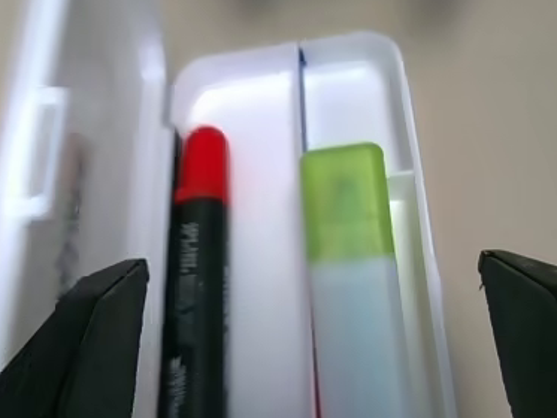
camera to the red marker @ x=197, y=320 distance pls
~7.0 in.
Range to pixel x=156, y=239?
~7.7 in.
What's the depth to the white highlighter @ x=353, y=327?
~6.6 in.
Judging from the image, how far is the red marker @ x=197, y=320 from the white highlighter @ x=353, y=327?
~1.9 in.
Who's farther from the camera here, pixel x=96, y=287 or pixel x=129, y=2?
Pixel x=129, y=2.
